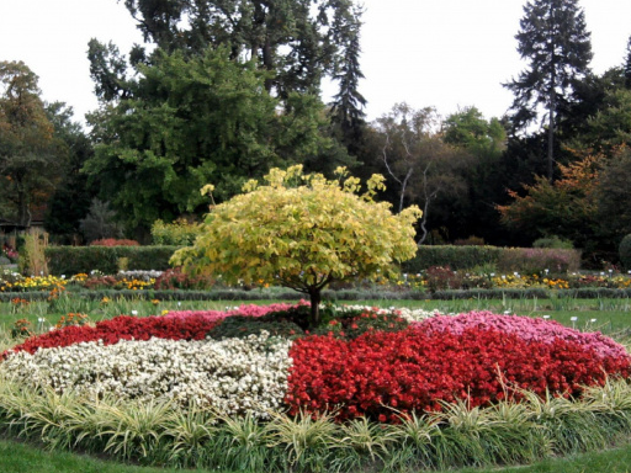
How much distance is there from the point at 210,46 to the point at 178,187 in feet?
18.8

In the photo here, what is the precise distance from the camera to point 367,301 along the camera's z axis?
41.3ft

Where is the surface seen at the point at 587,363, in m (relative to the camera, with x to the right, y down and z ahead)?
(2.34, 1.10, 5.80)

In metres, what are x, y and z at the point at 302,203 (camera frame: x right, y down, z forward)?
(-0.12, -0.31, 6.37)

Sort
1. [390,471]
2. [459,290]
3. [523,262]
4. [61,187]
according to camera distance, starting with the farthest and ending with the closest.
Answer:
[61,187] > [523,262] > [459,290] > [390,471]

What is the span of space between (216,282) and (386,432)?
10683 mm

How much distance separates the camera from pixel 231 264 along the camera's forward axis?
20.9 ft

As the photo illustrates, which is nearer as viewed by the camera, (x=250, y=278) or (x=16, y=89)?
(x=250, y=278)

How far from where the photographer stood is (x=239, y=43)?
91.6 feet

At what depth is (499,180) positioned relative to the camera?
29.9m

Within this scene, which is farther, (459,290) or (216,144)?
(216,144)

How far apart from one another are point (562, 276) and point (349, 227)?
1149 cm

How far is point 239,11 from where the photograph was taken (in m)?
27.2

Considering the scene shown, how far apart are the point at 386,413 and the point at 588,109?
28.3 m

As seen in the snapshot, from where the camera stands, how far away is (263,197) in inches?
255

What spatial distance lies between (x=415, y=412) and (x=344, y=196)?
2.40m

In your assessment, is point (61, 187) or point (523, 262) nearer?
point (523, 262)

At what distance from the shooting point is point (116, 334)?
23.2ft

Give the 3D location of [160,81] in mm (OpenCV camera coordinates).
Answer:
(-6276, -6273, 27087)

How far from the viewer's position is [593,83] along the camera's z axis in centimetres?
3008

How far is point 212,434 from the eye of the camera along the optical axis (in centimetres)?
464

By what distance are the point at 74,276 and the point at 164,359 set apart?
11494 millimetres

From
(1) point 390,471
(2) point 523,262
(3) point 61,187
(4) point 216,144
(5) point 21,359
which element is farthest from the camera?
(3) point 61,187
